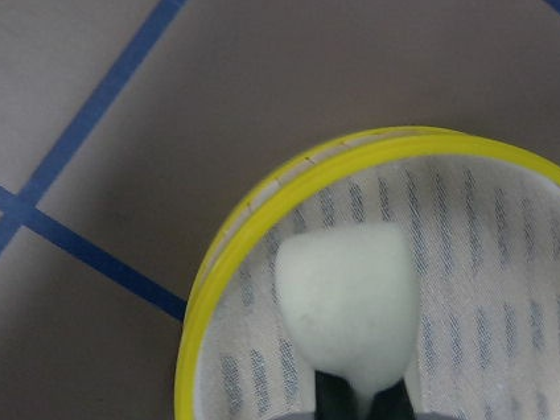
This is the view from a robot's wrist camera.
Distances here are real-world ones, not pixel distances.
Question: Say how far pixel (237, 287) is from pixel (48, 127).
Answer: 4.6 inches

Question: Report the depth value at pixel (237, 287).
Answer: 10.9 inches

Question: dist pixel (486, 338) to pixel (436, 77)?
Answer: 5.2 inches

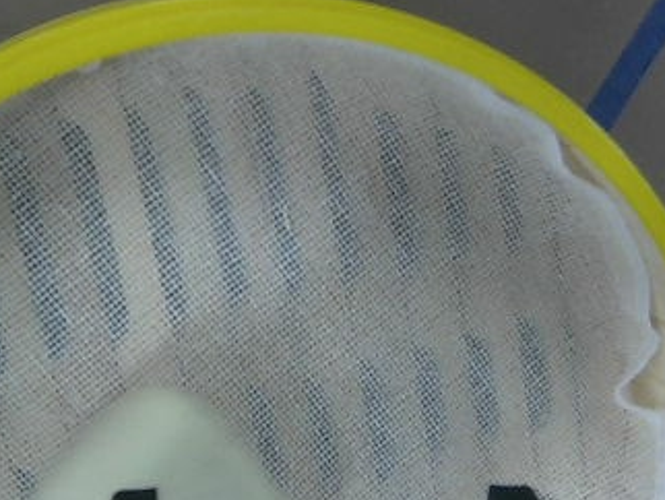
Question: Say how far pixel (424, 255) is from pixel (401, 213).
Answer: 0.5 inches

Question: Report the depth value at pixel (296, 277).
Answer: 8.8 inches

Question: dist pixel (325, 476) to pixel (544, 414)?
Answer: 2.3 inches

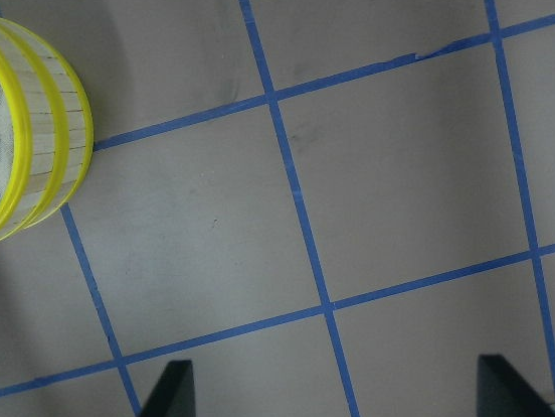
Question: Say how far pixel (509, 217) is from pixel (78, 414).
Answer: 21.2 inches

Question: Report the depth value at pixel (370, 394).
Answer: 21.3 inches

Question: dist pixel (205, 91) to pixel (370, 394)?
Answer: 15.2 inches

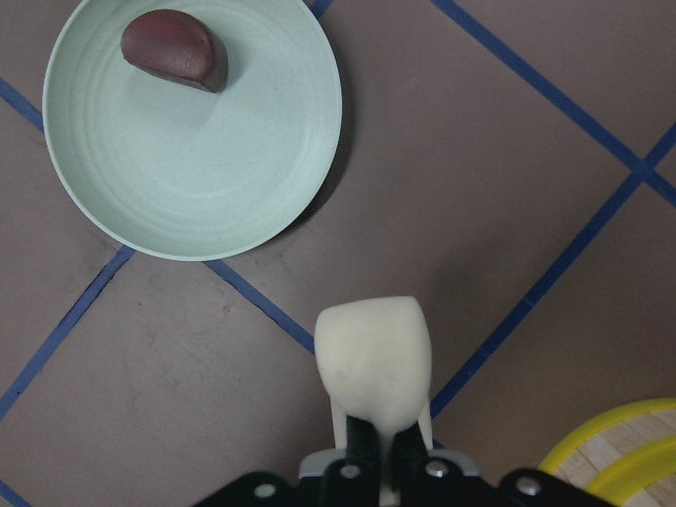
Question: Say how far pixel (224, 236) is from pixel (144, 98).
Answer: 4.4 inches

Question: Report the depth value at pixel (385, 435).
Answer: 5.8 inches

Question: dist pixel (564, 135) to pixel (569, 354)?
Answer: 6.0 inches

